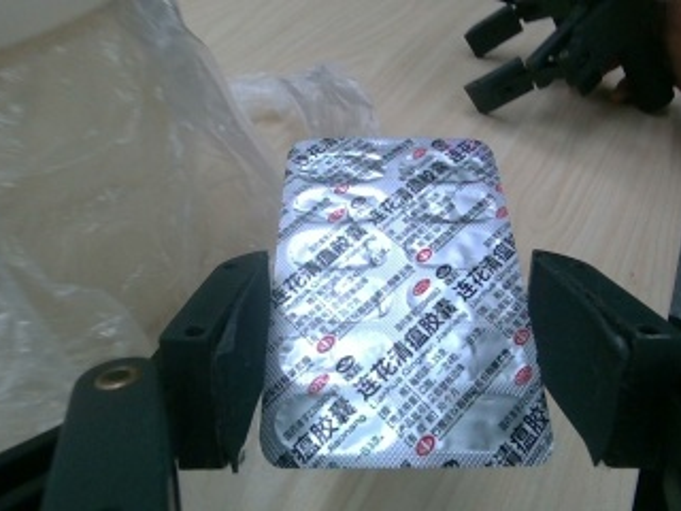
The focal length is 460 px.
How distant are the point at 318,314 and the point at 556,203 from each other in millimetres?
213

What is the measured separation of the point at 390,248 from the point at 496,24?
12.66 inches

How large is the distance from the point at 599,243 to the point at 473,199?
0.167 metres

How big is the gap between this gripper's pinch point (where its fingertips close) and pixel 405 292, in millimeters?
17

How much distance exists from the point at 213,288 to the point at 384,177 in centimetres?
5.3

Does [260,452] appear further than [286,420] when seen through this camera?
Yes

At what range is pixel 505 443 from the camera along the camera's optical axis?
8.2 cm

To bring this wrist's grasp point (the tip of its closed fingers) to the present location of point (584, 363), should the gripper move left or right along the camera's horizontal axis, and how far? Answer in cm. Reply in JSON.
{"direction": "right", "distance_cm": 2.8}

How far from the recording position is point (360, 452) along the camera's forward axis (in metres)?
0.082

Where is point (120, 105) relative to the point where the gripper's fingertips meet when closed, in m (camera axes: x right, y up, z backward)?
(-0.074, 0.047, -0.014)

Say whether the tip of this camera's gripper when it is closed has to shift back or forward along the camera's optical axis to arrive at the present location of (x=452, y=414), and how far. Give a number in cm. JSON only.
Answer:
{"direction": "back", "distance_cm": 2.8}

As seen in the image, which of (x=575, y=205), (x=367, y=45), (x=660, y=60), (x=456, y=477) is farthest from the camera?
(x=367, y=45)

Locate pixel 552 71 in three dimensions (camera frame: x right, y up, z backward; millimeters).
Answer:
(126, 109, -269)

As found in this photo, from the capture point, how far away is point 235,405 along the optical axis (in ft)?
0.248

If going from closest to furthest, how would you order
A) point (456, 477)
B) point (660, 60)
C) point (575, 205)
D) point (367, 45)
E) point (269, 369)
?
point (269, 369) < point (456, 477) < point (575, 205) < point (660, 60) < point (367, 45)

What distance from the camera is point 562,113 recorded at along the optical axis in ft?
1.060

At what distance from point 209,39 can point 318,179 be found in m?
0.302

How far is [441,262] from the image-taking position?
9.8 cm

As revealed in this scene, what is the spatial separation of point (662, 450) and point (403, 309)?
1.89 inches

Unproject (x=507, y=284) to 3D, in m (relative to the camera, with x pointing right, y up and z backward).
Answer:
(0.035, -0.006, -0.096)

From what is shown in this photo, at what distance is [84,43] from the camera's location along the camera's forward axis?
11.4 cm

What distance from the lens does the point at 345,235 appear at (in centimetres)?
10.3

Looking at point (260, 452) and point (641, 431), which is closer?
point (641, 431)

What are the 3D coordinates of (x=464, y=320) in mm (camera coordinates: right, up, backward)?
(25, -13, -92)

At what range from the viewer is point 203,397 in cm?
6.9

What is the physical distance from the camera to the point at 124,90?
0.125m

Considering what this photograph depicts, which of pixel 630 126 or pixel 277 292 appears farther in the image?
pixel 630 126
